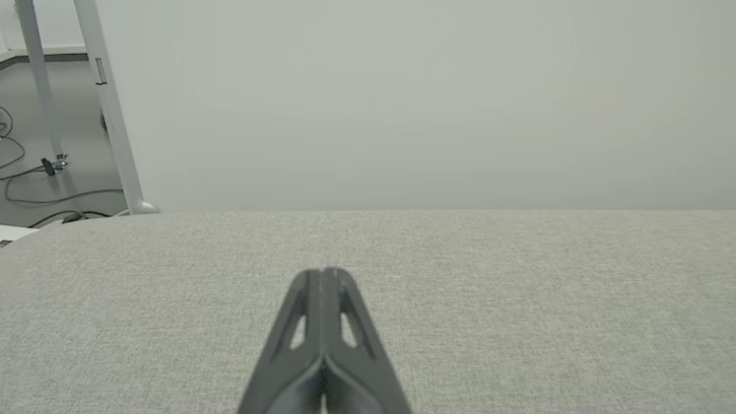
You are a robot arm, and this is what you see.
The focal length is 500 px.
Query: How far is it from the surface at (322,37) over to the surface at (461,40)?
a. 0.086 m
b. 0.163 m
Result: b
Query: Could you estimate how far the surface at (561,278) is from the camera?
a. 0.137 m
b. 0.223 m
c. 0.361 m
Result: c
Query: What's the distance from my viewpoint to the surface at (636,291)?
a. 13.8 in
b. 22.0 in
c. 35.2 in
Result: a
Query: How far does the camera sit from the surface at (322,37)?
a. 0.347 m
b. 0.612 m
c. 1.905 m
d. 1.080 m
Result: b
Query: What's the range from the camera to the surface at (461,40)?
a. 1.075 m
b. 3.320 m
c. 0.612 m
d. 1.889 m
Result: c
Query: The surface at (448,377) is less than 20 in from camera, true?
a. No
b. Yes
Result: b
